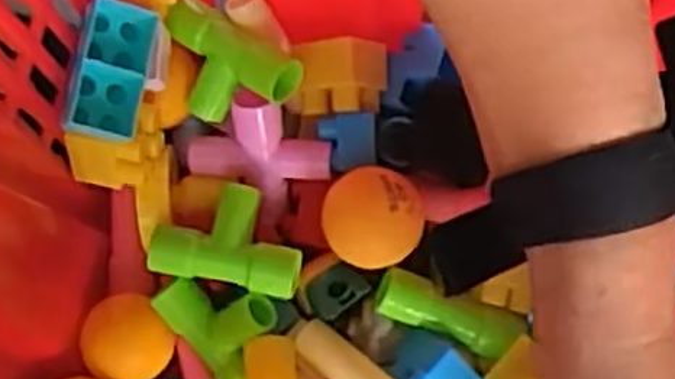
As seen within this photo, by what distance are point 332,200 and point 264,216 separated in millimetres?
40

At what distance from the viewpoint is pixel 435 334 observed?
37.0 centimetres

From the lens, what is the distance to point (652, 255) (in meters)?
0.244

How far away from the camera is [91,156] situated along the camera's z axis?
35.6 centimetres

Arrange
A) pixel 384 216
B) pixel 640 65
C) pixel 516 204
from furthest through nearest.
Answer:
1. pixel 384 216
2. pixel 516 204
3. pixel 640 65

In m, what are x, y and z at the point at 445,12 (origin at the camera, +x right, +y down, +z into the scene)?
(0.028, -0.047, 0.257)

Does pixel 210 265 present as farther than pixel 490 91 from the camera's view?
Yes

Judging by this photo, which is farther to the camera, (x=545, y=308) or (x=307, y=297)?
(x=307, y=297)

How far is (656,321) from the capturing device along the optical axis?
0.247 metres

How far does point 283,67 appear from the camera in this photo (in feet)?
1.189

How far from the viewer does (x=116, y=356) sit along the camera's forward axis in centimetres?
37.1

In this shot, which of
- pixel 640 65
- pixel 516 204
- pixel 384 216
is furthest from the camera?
pixel 384 216

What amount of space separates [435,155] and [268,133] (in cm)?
6.8

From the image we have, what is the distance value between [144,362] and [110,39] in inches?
4.94

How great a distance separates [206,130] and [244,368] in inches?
3.88

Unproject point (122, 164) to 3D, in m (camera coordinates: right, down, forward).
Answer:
(-0.081, -0.010, 0.358)

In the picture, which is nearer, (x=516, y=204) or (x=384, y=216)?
(x=516, y=204)

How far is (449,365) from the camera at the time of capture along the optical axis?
1.180ft

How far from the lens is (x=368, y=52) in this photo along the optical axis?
14.90 inches

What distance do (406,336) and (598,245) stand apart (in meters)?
0.140

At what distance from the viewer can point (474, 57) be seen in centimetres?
25.7

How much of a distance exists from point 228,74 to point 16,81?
0.088 meters

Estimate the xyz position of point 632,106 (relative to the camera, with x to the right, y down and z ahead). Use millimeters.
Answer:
(74, -21, 245)
